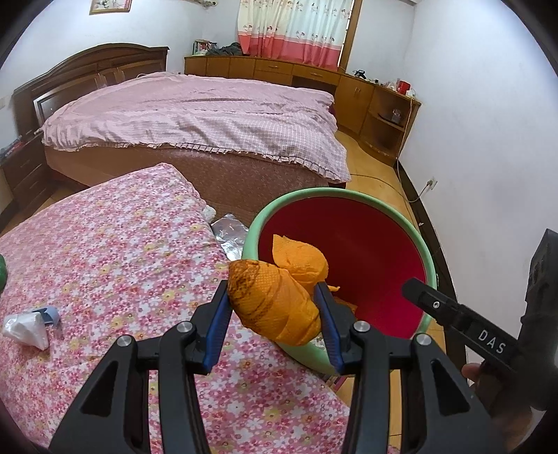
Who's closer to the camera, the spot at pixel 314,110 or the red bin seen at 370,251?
the red bin seen at 370,251

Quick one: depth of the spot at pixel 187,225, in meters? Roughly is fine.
0.24 m

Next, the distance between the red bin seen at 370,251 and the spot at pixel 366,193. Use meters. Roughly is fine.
1.34 m

